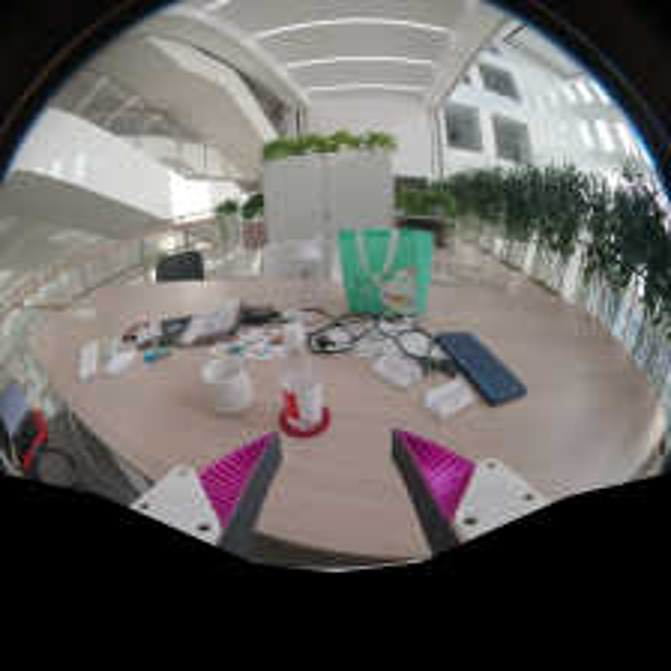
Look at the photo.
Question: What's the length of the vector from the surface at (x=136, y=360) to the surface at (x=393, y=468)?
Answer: 708 millimetres

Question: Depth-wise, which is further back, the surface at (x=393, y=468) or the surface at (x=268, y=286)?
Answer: the surface at (x=268, y=286)

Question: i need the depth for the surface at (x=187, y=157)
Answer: 3263 millimetres

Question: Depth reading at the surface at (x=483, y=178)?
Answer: 3131 millimetres

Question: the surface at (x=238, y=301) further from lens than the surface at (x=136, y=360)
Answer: yes

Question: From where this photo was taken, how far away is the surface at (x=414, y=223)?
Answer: 2992 millimetres

